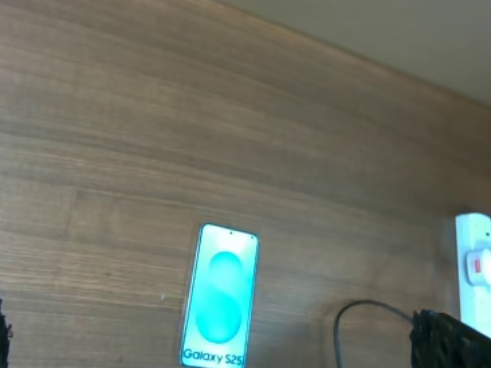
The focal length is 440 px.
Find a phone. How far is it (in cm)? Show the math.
Position in the image: (216, 323)
Endpoints: (189, 294), (252, 302)
Apparent size = sqrt((252 - 189)**2 + (302 - 294)**2) = 64 px
Physical size ~ 7.0 cm
Distance from the camera = focal length * physical size / apparent size = 440 * 7.0 / 64 = 48.1 cm
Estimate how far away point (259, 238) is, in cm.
50.4
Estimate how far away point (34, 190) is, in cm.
42.0
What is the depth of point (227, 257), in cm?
47.3
